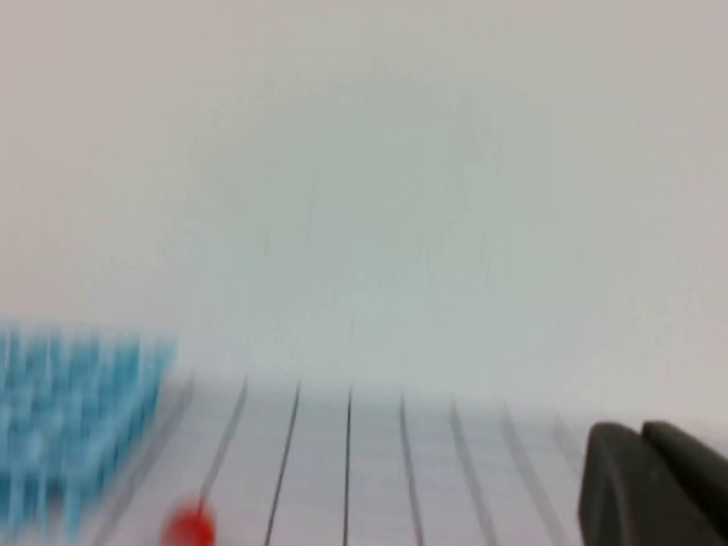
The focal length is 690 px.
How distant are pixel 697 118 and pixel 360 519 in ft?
1.415

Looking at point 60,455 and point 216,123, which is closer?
point 60,455

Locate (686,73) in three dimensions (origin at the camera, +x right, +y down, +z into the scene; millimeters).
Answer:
(274, -172, 574)

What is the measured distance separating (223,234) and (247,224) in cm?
2.4

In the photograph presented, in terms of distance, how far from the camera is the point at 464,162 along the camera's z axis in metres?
0.594

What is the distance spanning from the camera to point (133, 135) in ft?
1.930

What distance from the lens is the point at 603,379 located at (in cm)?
65.0

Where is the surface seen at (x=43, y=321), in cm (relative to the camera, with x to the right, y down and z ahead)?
(-28.3, 3.7, 63.2)

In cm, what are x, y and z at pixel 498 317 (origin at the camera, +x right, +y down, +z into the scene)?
(13.3, 3.4, 63.5)

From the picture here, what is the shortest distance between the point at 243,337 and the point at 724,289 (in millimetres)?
437

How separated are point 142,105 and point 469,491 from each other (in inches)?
15.93

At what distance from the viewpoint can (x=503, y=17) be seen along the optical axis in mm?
561

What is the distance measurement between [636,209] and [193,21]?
40.8cm

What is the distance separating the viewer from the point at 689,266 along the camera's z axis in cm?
62.0

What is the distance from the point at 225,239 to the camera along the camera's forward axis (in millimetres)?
613

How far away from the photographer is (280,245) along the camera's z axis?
0.615 meters

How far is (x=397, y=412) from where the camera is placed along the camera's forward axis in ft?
1.933

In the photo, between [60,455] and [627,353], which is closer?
[60,455]

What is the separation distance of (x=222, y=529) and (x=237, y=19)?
0.391 m

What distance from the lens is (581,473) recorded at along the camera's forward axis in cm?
53.1

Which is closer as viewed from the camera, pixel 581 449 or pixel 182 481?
pixel 182 481
